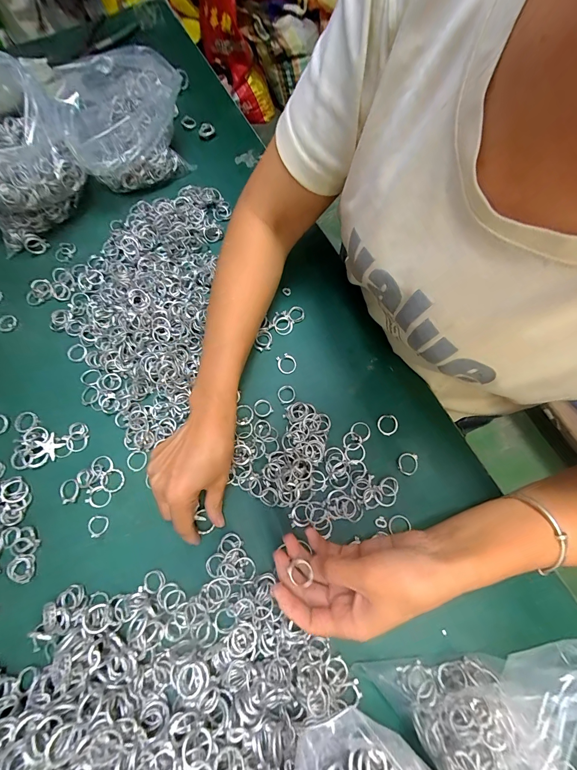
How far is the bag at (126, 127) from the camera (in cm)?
44.5
